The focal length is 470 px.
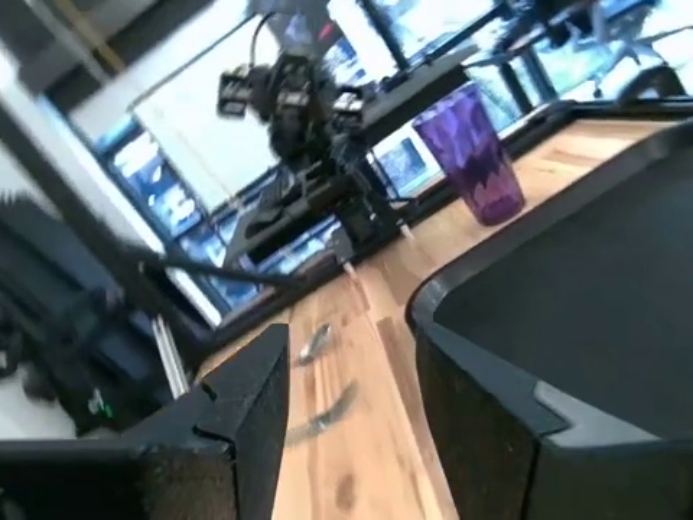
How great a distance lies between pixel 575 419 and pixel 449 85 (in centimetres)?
116.5

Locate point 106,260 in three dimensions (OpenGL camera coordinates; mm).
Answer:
(-389, -1, -731)

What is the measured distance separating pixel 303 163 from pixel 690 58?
3378 millimetres

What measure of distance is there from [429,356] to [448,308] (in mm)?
405

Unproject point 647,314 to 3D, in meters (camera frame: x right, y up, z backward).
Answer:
(0.208, -0.038, -0.337)

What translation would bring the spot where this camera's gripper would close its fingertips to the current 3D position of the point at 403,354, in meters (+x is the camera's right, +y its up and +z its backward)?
(0.053, -0.076, -0.364)

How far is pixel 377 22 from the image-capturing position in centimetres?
153.7

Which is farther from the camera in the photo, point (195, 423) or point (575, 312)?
point (575, 312)

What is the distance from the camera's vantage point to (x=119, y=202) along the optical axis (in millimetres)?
3415

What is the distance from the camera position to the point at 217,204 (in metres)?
3.433

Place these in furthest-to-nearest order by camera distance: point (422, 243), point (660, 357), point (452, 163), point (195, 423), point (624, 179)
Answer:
point (422, 243) > point (452, 163) > point (624, 179) > point (660, 357) > point (195, 423)

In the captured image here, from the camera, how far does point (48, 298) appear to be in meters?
2.558

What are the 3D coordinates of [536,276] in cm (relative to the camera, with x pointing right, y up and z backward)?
(17.7, -1.6, -45.1)

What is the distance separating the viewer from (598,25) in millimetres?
3143

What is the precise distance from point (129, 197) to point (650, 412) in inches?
145.71

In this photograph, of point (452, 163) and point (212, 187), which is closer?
point (452, 163)

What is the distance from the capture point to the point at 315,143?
0.644 metres

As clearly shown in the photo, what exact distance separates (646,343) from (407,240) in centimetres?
43.3

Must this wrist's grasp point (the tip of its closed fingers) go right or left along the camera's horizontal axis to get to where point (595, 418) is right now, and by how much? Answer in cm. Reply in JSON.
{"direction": "right", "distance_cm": 3.1}

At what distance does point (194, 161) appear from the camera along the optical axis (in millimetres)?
3321

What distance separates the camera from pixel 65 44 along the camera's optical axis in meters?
3.076

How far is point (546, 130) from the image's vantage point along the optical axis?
0.749 metres

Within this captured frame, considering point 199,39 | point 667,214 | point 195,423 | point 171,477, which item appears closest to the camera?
point 171,477

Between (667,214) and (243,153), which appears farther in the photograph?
(243,153)

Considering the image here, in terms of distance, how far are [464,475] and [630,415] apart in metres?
0.250

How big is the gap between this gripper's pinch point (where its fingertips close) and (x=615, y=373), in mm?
268

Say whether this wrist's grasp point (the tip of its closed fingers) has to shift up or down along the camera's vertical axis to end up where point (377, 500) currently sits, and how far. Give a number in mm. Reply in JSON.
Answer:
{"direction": "down", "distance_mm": 153}
